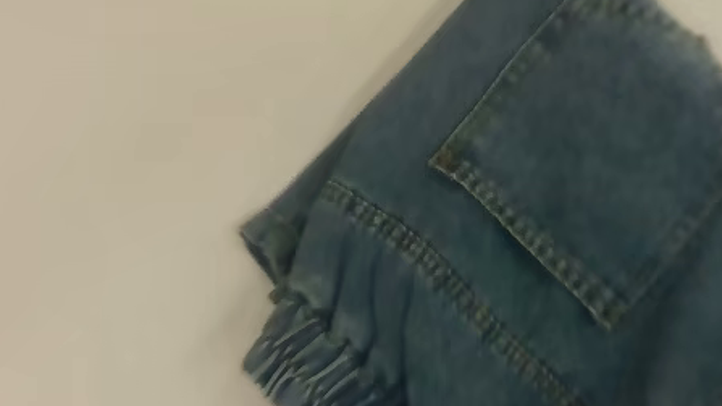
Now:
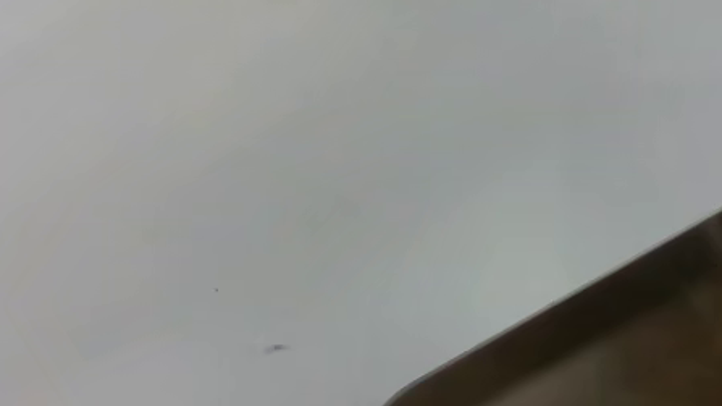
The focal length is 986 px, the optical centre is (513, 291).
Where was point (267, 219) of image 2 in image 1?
out of view
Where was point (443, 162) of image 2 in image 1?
out of view
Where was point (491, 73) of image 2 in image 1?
out of view
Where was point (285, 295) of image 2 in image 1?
out of view
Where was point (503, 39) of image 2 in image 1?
out of view
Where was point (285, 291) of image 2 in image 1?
out of view
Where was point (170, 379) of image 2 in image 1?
out of view
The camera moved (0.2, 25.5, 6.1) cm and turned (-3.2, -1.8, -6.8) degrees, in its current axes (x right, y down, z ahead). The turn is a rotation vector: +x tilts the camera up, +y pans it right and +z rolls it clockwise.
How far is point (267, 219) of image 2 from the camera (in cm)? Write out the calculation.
In image 1: out of view, so can't triangulate
Depth by eye ≈ 38.8 cm
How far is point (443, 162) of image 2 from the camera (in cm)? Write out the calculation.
In image 1: out of view, so can't triangulate
Depth by eye ≈ 39.5 cm
